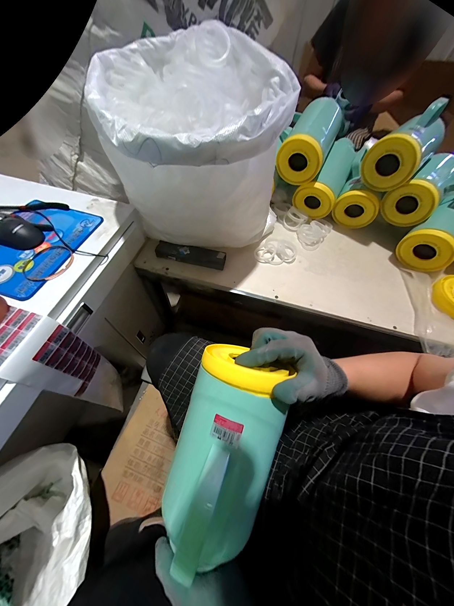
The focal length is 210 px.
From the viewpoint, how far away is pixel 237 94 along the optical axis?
368mm

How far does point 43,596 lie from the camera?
43.0 centimetres

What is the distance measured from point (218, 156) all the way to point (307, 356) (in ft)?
1.107

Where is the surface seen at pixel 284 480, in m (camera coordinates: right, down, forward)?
(0.093, 0.289, 0.337)

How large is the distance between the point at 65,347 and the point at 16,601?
0.776 m

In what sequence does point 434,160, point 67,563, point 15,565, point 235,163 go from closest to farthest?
point 235,163 → point 67,563 → point 15,565 → point 434,160

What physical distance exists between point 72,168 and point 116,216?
1.394 feet

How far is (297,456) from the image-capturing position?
0.350 metres

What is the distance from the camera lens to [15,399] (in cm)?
34.2

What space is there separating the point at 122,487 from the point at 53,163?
1.113 meters

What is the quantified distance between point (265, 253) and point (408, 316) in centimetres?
43.8

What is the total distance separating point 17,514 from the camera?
0.568m

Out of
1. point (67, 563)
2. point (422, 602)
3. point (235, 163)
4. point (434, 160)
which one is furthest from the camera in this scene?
point (434, 160)

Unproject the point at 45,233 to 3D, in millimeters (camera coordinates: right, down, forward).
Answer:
(-411, -156, 468)

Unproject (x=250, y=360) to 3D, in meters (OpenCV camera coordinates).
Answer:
(0.029, 0.070, 0.254)

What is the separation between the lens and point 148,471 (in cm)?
68.8

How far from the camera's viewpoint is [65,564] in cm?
44.4

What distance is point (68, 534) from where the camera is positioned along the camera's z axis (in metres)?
0.461

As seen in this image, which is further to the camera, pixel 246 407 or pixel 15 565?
pixel 15 565

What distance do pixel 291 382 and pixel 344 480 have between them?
0.123 m

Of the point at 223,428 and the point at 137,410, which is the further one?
the point at 137,410

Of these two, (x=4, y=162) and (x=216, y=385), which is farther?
(x=4, y=162)

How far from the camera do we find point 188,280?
58.5 cm
